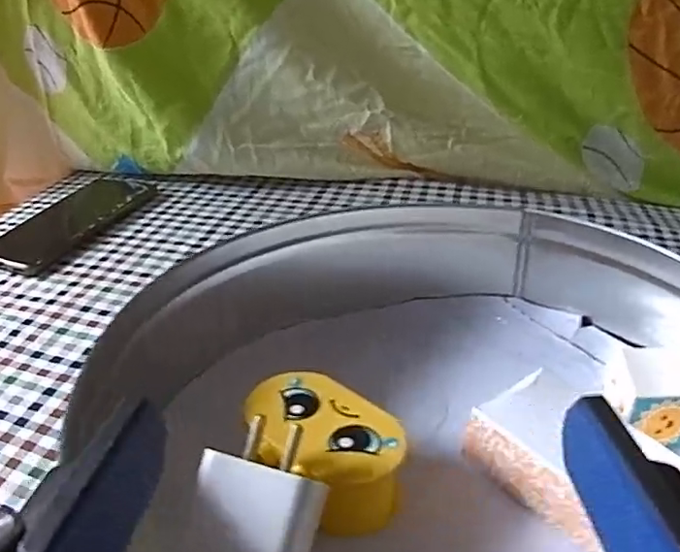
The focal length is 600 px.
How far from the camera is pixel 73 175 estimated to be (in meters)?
0.54

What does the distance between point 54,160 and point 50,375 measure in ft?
1.11

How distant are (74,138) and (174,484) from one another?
413mm

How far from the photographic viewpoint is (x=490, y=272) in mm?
308

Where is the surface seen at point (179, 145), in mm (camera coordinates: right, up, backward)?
(-137, 110, -484)

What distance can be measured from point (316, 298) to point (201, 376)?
0.07m

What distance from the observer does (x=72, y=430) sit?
0.16m

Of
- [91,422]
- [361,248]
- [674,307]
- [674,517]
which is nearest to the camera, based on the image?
[674,517]

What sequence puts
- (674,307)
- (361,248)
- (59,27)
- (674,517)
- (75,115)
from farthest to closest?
(75,115) → (59,27) → (361,248) → (674,307) → (674,517)

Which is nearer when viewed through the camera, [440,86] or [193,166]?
[440,86]

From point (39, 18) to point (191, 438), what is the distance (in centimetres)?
42.3

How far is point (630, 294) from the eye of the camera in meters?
0.27

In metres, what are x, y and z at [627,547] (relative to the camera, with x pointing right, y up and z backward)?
(0.045, -0.044, -0.080)

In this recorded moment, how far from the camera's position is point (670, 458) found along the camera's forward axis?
212 mm

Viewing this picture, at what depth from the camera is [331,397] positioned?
0.21 meters

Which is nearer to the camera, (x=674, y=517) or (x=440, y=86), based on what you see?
(x=674, y=517)

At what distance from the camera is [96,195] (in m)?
0.47

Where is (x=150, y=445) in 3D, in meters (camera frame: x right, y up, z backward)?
(-0.035, -0.032, -0.104)

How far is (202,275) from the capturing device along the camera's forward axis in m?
0.25

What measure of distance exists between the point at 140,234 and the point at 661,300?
13.79 inches

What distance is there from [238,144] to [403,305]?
0.805 feet

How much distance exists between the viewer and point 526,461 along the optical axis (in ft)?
0.64

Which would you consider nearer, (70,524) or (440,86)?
(70,524)
